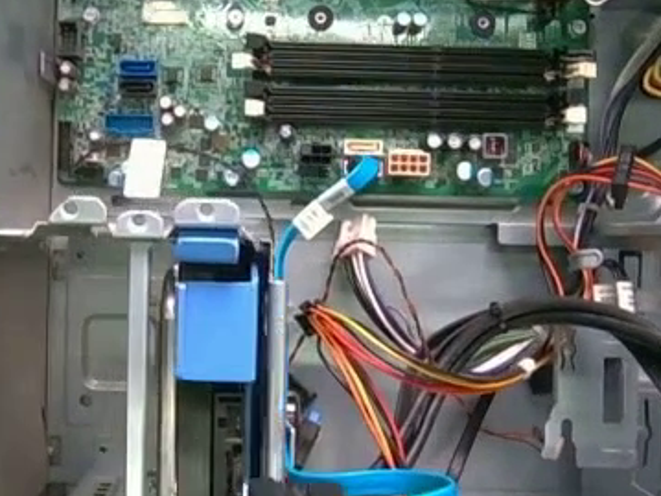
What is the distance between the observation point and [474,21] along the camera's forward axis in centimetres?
33.8

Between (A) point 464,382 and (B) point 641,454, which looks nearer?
(A) point 464,382

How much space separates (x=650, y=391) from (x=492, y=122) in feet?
0.473

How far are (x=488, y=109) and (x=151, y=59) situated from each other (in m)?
0.153

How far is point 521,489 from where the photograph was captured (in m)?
0.360

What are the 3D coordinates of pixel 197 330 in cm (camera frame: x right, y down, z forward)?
(-3.5, 2.2, 19.0)

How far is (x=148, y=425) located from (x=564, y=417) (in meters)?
0.181

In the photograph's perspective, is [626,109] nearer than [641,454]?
No

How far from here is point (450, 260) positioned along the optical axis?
0.351m

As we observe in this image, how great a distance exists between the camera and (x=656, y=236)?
0.957 feet

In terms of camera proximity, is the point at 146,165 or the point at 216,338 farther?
the point at 146,165

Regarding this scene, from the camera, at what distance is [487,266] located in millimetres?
353

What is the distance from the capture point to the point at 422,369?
0.917 feet

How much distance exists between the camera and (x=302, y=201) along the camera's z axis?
337 mm

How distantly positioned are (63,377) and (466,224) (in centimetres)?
20.3

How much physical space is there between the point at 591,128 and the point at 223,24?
17.6 centimetres

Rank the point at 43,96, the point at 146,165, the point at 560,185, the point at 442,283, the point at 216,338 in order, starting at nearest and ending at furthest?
1. the point at 216,338
2. the point at 146,165
3. the point at 43,96
4. the point at 560,185
5. the point at 442,283

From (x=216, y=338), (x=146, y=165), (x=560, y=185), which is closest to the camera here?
(x=216, y=338)

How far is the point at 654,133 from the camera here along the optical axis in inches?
14.17

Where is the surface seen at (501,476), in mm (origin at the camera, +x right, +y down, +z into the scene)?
(80, 108, 359)

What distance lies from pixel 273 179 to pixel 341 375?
96 millimetres

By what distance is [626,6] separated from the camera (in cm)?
35.3

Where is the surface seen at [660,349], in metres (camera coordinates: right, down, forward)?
(0.109, 0.033, 0.256)
